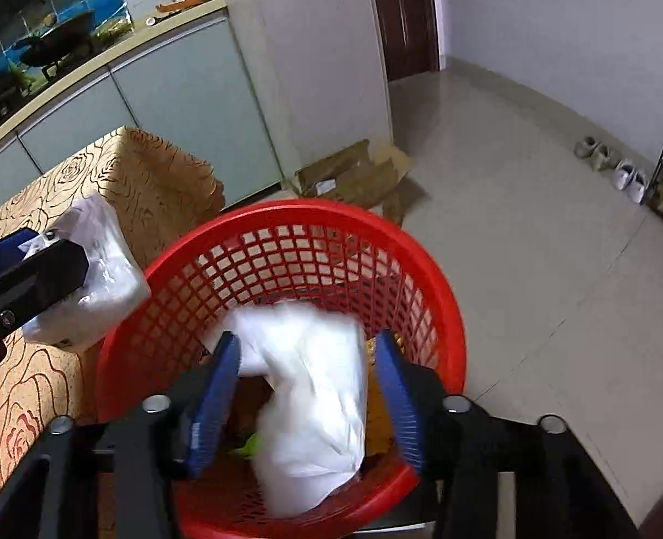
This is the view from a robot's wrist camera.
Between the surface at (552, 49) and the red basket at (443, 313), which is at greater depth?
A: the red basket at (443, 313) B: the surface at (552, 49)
B
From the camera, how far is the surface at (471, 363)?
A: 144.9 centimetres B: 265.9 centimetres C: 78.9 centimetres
C
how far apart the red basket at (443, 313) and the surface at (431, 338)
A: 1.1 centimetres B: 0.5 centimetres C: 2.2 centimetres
C
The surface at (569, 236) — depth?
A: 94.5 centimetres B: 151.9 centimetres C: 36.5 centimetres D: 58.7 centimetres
A
